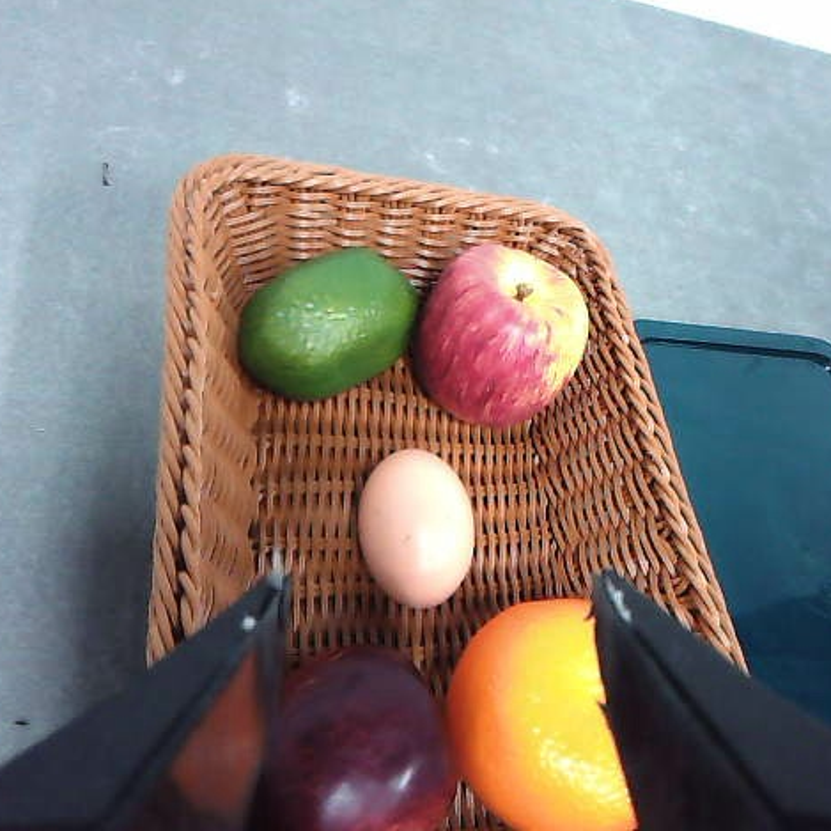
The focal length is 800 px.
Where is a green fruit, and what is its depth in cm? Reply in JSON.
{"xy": [330, 325], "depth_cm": 30.8}
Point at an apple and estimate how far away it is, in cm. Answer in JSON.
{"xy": [504, 326], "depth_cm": 31.7}
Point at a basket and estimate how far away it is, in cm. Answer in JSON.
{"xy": [578, 493], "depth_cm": 34.9}
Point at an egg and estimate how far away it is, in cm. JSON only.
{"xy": [417, 516], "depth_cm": 29.3}
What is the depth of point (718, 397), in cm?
44.2
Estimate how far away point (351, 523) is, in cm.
32.5
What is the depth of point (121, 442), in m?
0.323
